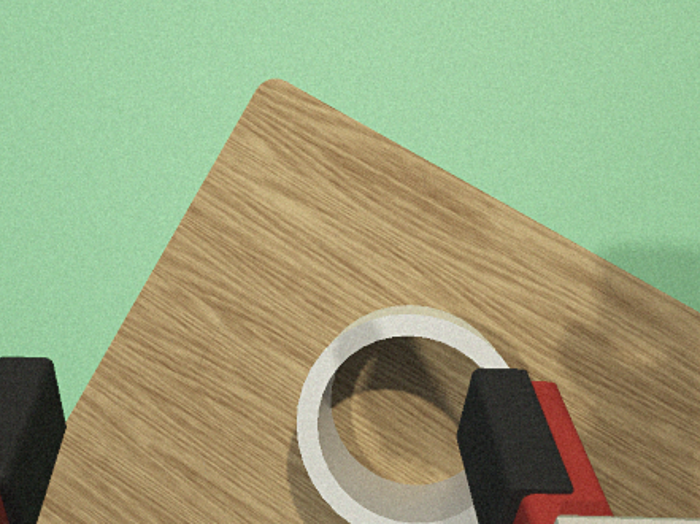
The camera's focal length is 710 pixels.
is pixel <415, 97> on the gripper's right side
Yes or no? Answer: Yes
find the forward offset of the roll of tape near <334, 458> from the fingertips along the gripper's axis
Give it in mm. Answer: 119 mm
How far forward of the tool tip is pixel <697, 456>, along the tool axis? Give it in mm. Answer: 120 mm
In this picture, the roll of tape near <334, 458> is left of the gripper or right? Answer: Right
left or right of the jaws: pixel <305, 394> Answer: Right
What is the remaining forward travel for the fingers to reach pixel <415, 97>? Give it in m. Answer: 0.233 m
